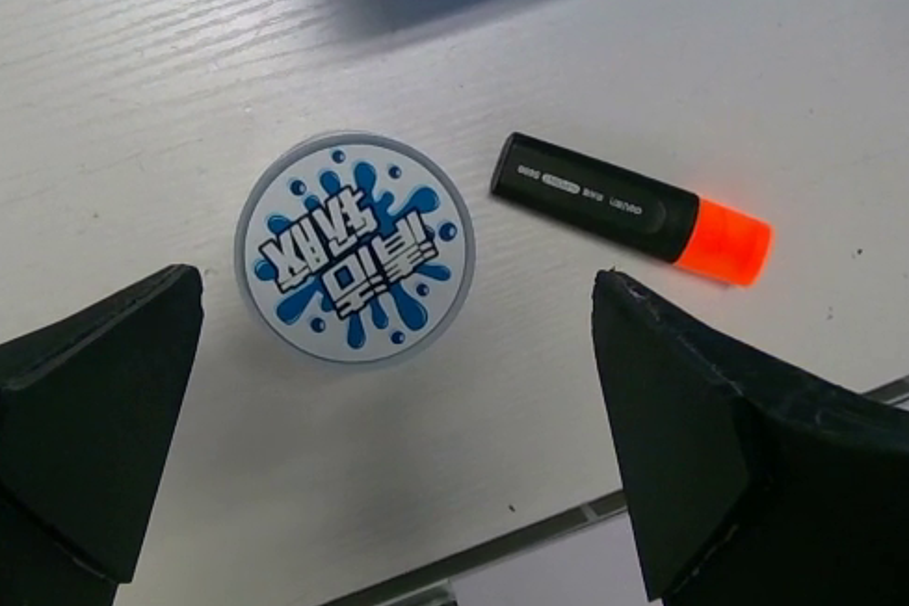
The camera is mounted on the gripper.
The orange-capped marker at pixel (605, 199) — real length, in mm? 106 mm
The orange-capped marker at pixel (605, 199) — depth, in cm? 25.9 cm
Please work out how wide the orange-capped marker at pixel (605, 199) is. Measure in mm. 25 mm
